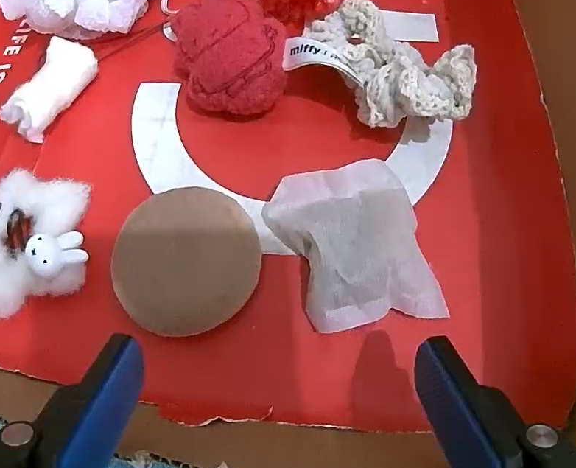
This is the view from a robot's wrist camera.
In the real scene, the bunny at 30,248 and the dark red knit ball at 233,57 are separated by 10 cm, point to point.
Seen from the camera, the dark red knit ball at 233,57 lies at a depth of 16 cm.
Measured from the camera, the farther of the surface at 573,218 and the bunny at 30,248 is the bunny at 30,248.
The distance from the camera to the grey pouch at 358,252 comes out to 14 cm.
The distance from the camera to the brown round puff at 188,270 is 15 cm.
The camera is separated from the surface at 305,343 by 15 cm.
